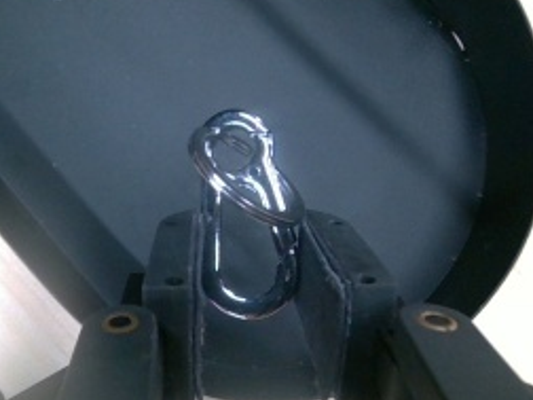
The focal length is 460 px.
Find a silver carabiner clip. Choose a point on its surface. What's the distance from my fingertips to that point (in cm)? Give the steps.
Where the fingertips would meet: at (245, 248), depth ≈ 11.2 cm
Silver carabiner clip: at (254, 185), depth ≈ 10.8 cm
Forward = object depth − fingertip depth = 10.8 − 11.2 = -0.4 cm
Right of the fingertips ≈ 0.2 cm
Down from the fingertips ≈ -1.5 cm
Distance = √(forward² + right² + down²) = √((-0.4)² + 0.2² + (-1.5)²) = 1.6 cm
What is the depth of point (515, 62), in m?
0.132
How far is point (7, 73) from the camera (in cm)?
16.3
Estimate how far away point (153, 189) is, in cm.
15.8
